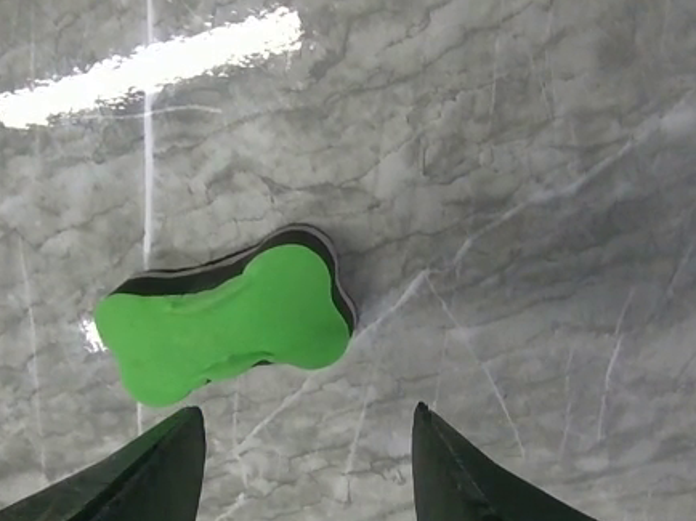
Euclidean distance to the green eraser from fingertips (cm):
5.3
